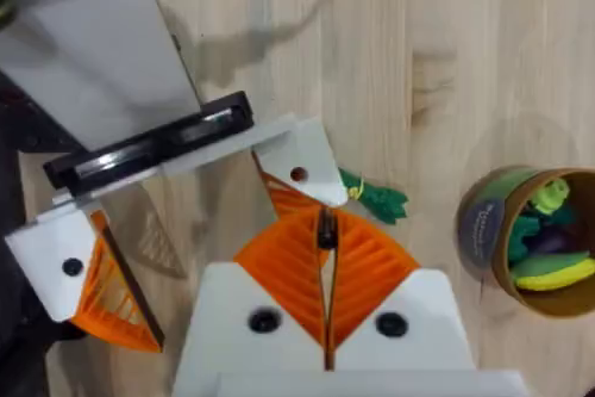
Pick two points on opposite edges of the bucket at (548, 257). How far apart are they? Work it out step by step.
Physical span: about 13.5 cm
Edges: (547, 315), (550, 169)
Span in the image = sqrt((550 - 547)^2 + (315 - 169)^2) = 146 px
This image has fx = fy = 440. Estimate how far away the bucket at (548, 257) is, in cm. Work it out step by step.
Depth = focal length * physical span / span in the image = 440 * 13.5 / 146 = 40.7 cm
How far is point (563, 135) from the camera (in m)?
0.477
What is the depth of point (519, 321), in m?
0.506
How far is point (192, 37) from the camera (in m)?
0.384
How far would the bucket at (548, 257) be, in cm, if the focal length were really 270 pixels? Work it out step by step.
Depth = focal length * physical span / span in the image = 270 * 13.5 / 146 = 25.0 cm
